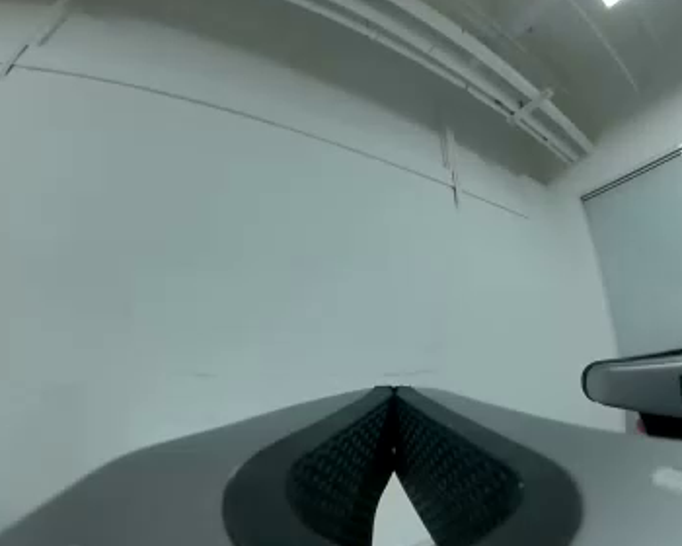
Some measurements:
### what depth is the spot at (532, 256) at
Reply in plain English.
Along the camera's viewing axis, the spot at (532, 256) is 182 cm out.

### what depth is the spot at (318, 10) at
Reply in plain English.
Along the camera's viewing axis, the spot at (318, 10) is 111 cm out.

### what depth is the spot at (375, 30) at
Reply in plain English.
Along the camera's viewing axis, the spot at (375, 30) is 120 cm out.

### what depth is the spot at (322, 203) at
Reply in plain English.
Along the camera's viewing axis, the spot at (322, 203) is 123 cm out.

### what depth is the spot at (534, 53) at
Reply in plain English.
Along the camera's viewing axis, the spot at (534, 53) is 174 cm out.

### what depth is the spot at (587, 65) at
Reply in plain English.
Along the camera's viewing axis, the spot at (587, 65) is 168 cm out.

